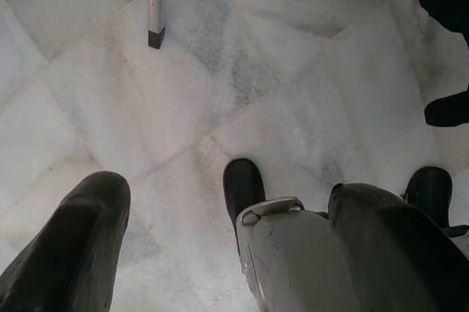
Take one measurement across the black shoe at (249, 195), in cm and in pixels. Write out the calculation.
True size ~ 7.0 cm
Edge pixels: (225, 200), (264, 192)
Apparent size = sqrt((264 - 225)**2 + (200 - 192)**2) = 40 px
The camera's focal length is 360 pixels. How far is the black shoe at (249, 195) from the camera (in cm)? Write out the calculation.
Depth = focal length * true size / apparent size = 360 * 7.0 / 40 = 63.0 cm
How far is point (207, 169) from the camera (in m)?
0.651
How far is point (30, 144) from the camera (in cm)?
67.0
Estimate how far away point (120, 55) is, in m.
0.641
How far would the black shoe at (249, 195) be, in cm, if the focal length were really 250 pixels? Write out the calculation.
Depth = focal length * true size / apparent size = 250 * 7.0 / 40 = 43.8 cm
